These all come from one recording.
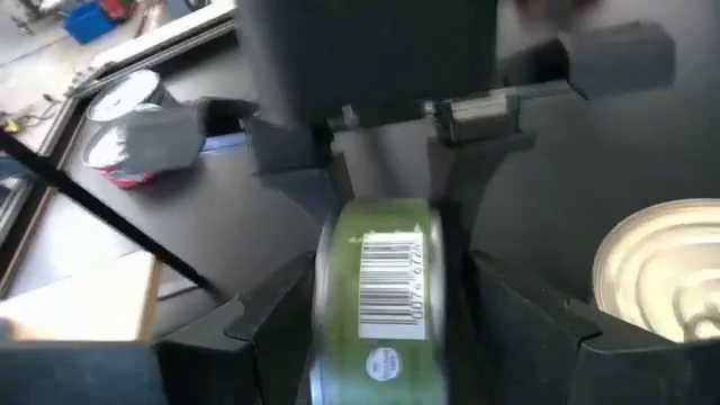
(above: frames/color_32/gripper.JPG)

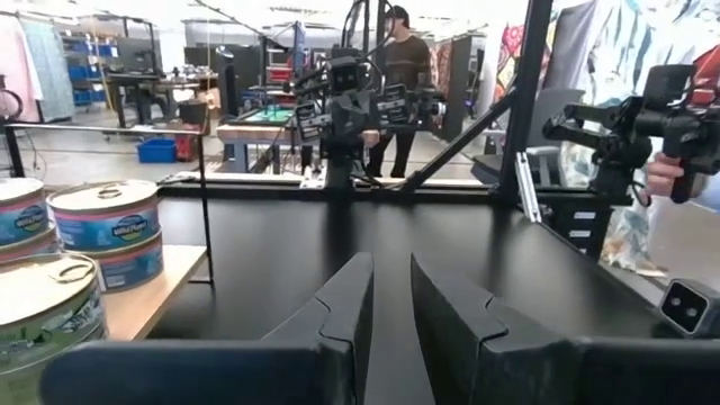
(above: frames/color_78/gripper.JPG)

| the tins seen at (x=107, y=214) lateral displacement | left: 236 mm |
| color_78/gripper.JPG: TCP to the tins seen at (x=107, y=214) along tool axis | 200 mm |
